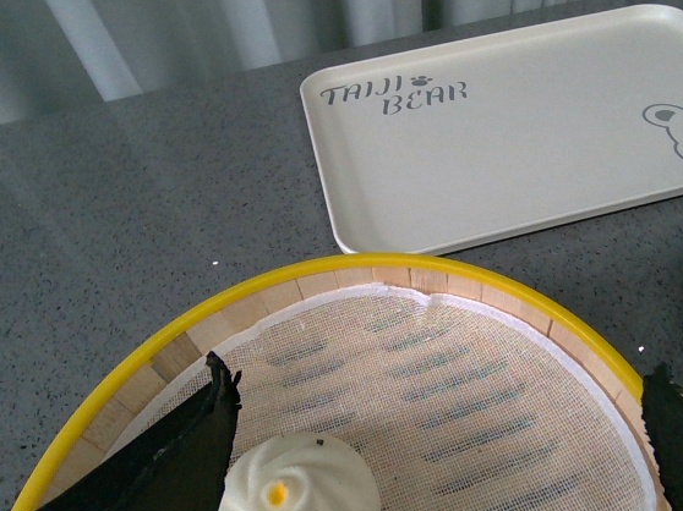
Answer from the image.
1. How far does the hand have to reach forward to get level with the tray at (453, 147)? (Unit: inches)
~12.5 inches
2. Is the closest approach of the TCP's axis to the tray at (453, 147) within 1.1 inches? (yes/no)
no
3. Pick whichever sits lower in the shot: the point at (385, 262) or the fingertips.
the fingertips
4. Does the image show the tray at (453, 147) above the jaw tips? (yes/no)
yes
